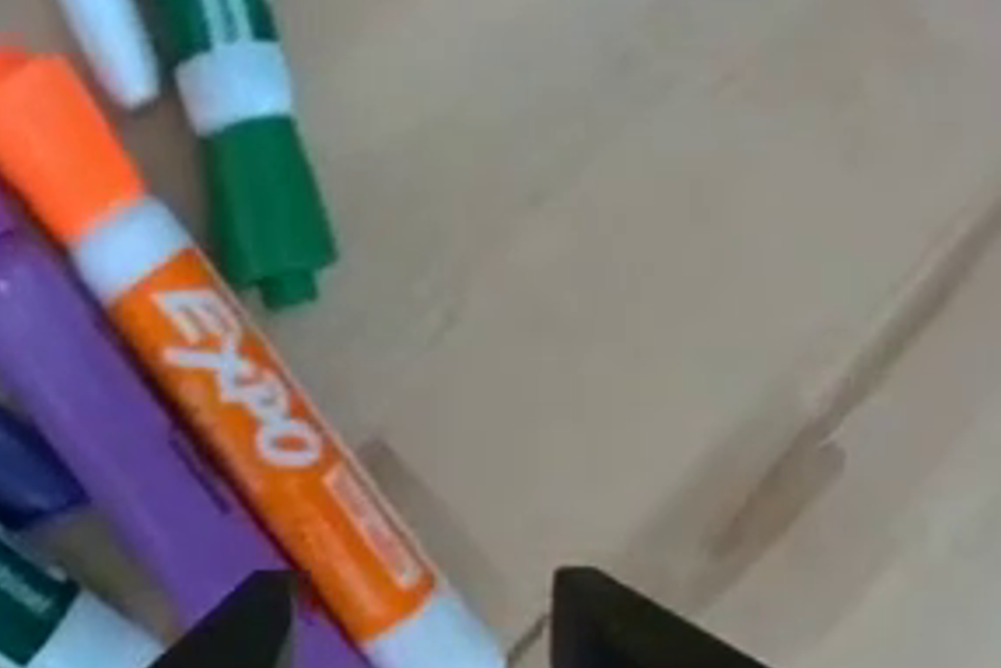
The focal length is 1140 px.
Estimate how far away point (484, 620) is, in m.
0.195
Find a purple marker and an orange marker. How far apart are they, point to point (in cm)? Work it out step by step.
Purple marker: pixel (68, 428), depth ≈ 16.4 cm
Orange marker: pixel (243, 445), depth ≈ 16.8 cm
Difference in the image plane ≈ 2.5 cm
Depth difference = 16.8 − 16.4 = 0.4 cm
Straight-line distance = √(difference in the image plane² + depth difference²) = √(2.5² + 0.4²) = 2.5 cm
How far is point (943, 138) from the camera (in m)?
0.217
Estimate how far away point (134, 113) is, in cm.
17.7
